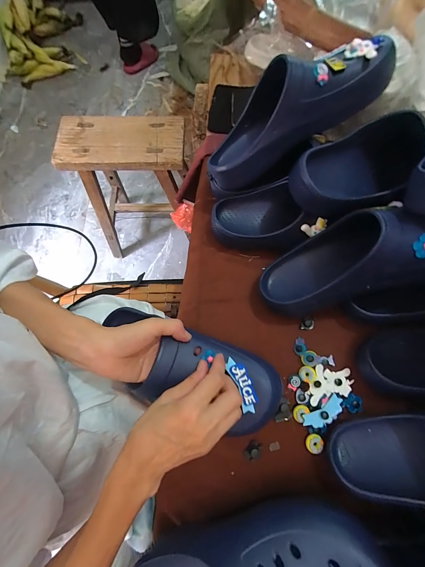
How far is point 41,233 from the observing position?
121.6cm

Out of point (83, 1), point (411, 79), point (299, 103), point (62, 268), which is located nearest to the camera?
point (299, 103)

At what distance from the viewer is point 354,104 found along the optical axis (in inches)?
13.57

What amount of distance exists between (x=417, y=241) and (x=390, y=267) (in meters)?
0.04

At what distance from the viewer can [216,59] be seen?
0.57 m

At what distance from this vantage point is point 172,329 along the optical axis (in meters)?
0.30

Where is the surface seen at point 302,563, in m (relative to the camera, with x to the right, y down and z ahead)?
(0.091, 0.283, 0.252)

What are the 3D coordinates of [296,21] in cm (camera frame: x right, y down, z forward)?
(16.0, -49.9, 47.5)

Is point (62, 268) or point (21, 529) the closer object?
point (21, 529)

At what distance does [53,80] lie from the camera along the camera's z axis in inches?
64.77

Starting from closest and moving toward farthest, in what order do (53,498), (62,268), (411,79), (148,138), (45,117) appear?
(53,498) → (411,79) → (148,138) → (62,268) → (45,117)

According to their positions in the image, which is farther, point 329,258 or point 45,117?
point 45,117

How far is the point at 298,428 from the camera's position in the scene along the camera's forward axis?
35.8cm

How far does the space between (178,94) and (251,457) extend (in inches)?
68.82

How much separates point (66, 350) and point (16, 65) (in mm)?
2363

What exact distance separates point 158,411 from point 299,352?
0.23 meters

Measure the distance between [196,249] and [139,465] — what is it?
12.44 inches

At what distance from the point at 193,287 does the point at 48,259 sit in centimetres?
107.8

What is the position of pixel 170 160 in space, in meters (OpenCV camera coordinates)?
(-0.113, -0.331, 0.671)

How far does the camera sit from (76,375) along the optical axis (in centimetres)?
35.6

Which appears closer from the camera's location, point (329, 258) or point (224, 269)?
point (329, 258)

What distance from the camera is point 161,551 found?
295mm

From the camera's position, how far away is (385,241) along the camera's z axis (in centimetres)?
26.9
